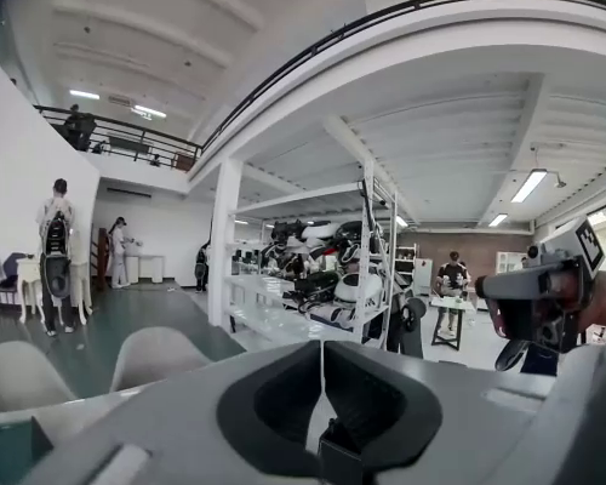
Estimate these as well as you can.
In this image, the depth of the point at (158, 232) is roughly 16ft.
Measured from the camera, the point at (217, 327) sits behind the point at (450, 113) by 3ft.
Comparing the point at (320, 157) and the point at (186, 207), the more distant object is the point at (186, 207).
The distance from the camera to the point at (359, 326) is 3ft.
